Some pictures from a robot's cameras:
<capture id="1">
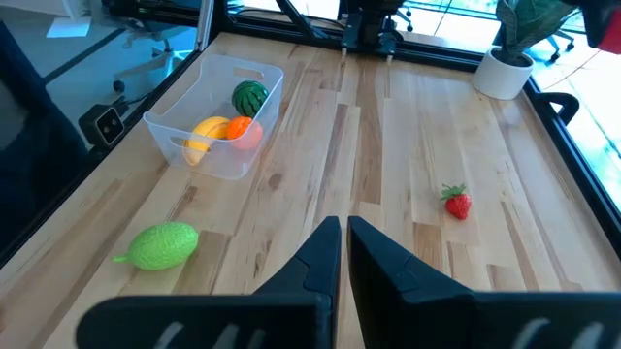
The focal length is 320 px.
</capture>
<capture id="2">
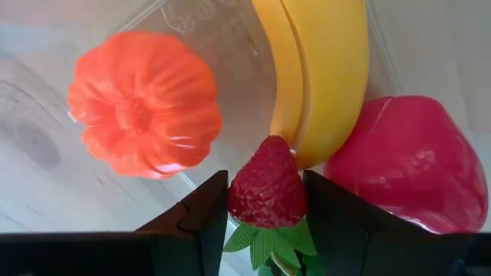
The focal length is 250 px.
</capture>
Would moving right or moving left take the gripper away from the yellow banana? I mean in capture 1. right
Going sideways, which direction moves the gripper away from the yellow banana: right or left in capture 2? left
